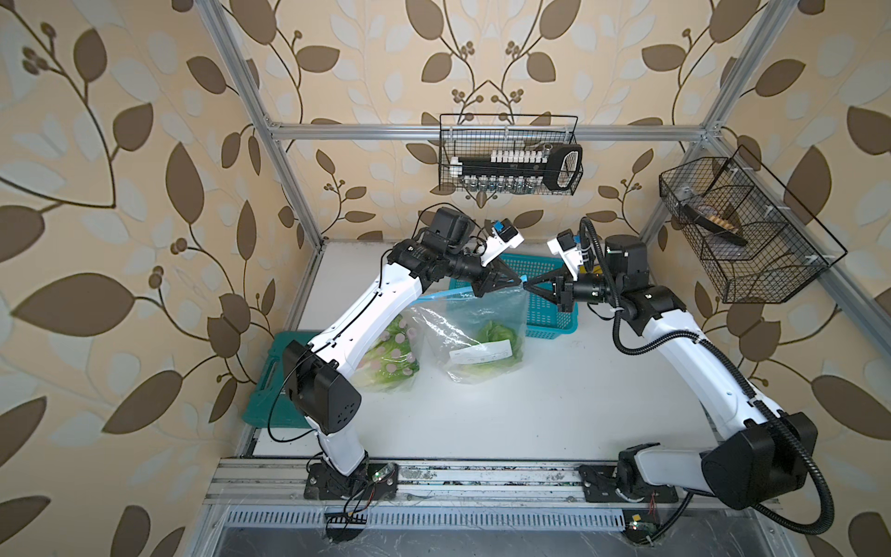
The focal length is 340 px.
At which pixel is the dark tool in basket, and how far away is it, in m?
(731, 236), 0.761 m
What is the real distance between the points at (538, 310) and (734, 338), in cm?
49.1
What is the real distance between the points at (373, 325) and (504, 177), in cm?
56.1
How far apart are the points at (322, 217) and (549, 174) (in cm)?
79.0
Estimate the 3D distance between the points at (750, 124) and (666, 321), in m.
0.74
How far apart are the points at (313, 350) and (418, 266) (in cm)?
19.1
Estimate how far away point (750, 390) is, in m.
0.44
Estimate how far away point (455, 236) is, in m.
0.60
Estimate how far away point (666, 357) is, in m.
0.52
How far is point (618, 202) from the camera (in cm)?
112.9
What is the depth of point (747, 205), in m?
0.78
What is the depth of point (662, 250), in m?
1.17
